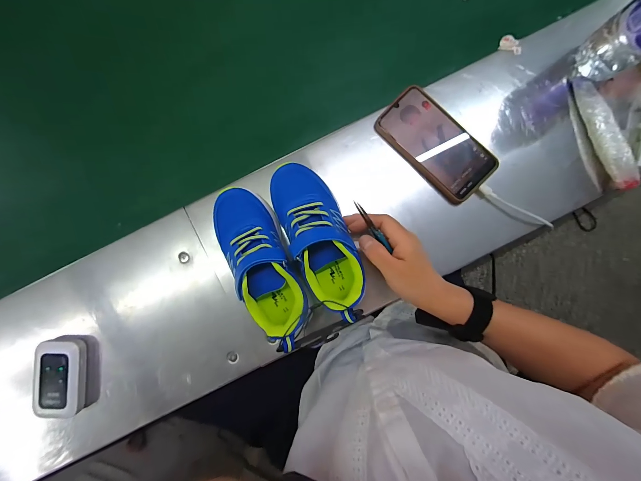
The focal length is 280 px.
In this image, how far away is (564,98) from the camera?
0.383 m

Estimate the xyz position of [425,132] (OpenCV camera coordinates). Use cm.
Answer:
(13.8, -14.2, 36.8)

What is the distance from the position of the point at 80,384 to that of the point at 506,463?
1.568ft

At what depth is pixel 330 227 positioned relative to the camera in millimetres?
312

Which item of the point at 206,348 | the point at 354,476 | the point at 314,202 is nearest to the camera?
the point at 354,476

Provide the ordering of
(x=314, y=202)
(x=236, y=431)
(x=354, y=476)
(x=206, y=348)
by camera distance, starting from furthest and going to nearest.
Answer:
(x=236, y=431) > (x=206, y=348) > (x=314, y=202) > (x=354, y=476)

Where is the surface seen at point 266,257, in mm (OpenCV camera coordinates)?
(-59, 18, 304)

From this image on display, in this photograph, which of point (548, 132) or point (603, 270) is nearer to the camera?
point (548, 132)

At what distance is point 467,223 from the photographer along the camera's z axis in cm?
38.0

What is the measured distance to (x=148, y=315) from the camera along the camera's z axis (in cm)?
37.7

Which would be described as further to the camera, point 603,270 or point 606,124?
point 603,270

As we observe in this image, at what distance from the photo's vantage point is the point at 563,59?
384 mm

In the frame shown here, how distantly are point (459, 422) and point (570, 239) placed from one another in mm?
1168

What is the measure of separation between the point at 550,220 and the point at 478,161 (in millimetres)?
129

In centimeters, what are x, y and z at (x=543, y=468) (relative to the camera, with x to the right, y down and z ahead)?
(13.0, 13.3, 16.2)

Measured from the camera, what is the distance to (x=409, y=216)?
14.84 inches

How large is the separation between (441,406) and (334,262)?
0.189 metres

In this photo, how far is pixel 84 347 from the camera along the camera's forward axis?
1.220 ft

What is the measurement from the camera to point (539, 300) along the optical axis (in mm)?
1035

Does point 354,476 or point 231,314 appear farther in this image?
point 231,314

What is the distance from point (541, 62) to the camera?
379 millimetres

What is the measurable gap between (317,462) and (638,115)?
1.934 ft

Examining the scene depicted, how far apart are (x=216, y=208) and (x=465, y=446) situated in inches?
12.84
